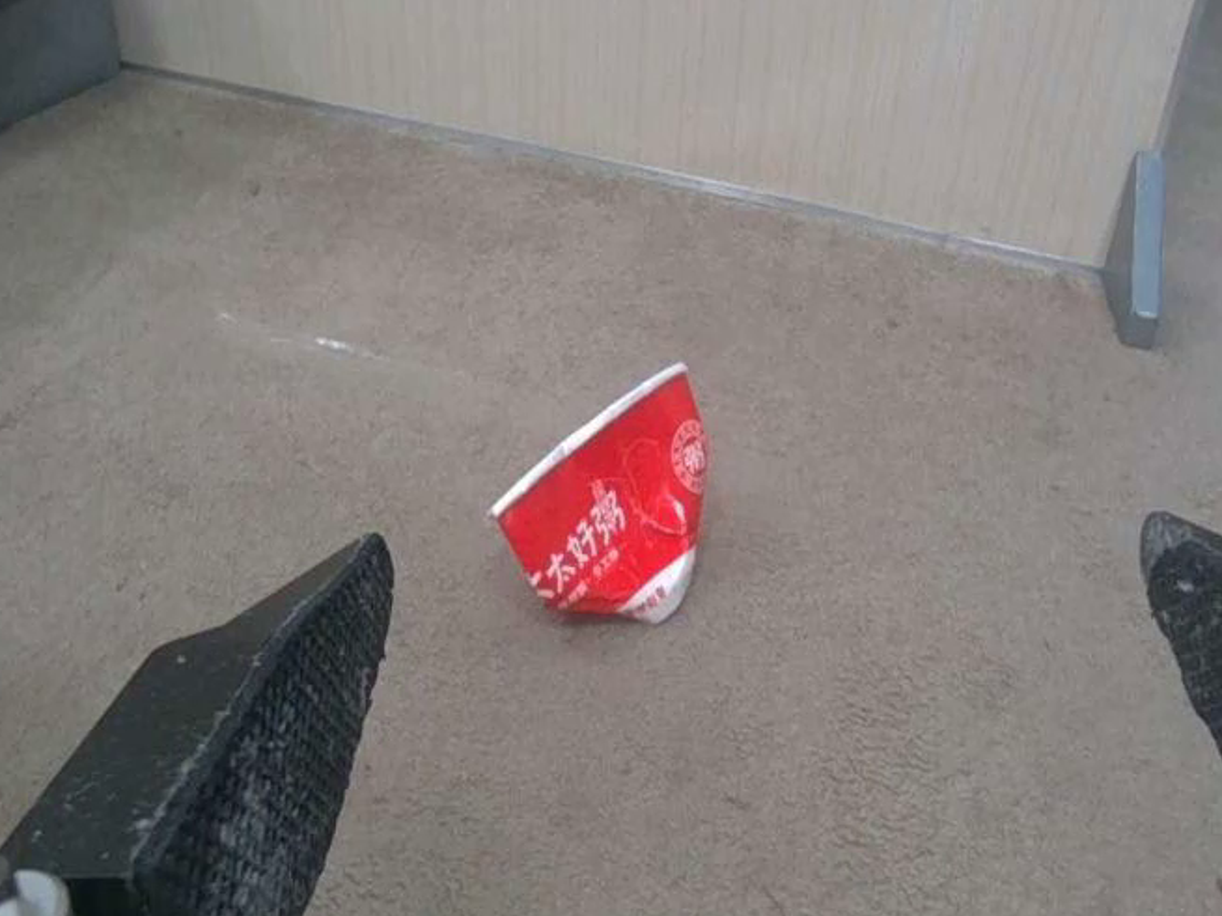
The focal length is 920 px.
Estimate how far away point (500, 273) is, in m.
0.870
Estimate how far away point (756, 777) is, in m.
0.508
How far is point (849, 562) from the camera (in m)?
0.633
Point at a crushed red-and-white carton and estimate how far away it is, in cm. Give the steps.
Location: (616, 510)
Edge pixels: (534, 589), (709, 459)
Span in the image = √((709 − 534)² + (589 − 459)²) = 218 px
Physical span ≈ 13.4 cm
Depth = focal length × physical span / span in the image = 920 × 13.4 / 218 = 56.6 cm
